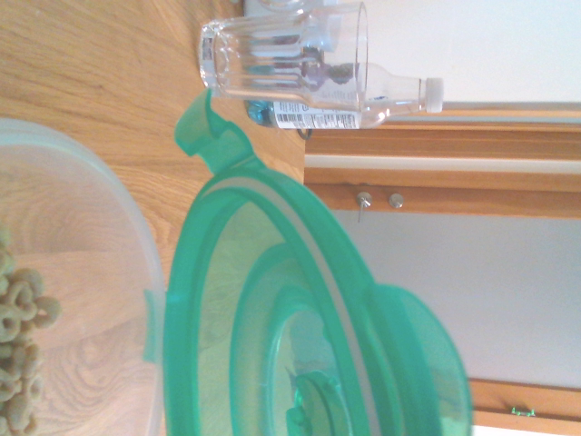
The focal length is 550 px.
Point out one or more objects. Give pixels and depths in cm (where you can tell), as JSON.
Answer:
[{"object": "lid", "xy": [272, 299]}, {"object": "bowl", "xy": [72, 299], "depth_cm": 30.9}]

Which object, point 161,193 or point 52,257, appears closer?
point 52,257

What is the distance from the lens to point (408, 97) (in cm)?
54.9

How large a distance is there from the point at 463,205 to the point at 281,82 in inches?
77.29

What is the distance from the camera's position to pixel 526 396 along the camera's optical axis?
2237mm

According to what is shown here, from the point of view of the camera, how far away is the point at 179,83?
1.368 feet

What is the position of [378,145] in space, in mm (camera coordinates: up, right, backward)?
(255, 322, -2075)

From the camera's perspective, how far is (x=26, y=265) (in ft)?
0.90

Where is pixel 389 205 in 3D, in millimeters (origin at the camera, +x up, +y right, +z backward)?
(32, 416, -2351)

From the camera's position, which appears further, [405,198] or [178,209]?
[405,198]

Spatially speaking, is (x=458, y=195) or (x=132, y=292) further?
(x=458, y=195)

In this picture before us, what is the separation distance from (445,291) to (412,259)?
187mm

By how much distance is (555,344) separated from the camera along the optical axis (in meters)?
2.22

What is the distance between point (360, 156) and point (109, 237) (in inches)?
71.18

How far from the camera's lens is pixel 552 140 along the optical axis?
6.295ft

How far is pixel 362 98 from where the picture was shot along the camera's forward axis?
469 mm

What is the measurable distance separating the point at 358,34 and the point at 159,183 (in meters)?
0.19

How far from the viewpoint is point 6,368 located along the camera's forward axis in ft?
0.66
